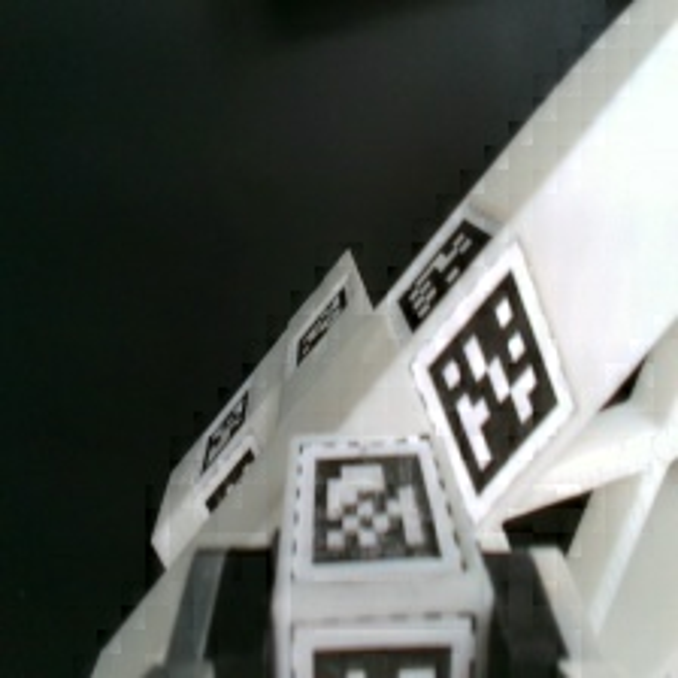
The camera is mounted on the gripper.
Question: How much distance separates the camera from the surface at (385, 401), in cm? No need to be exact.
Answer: The surface at (385, 401) sits about 11 cm away.

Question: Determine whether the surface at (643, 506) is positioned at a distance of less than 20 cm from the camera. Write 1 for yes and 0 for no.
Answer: 1

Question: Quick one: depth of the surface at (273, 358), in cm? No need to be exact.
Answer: Looks like 19 cm.

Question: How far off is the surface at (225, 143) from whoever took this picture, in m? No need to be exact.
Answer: About 0.19 m from the camera.

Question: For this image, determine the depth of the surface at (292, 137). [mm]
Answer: 188 mm from the camera.

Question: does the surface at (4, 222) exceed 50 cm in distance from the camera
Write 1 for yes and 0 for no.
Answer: 0

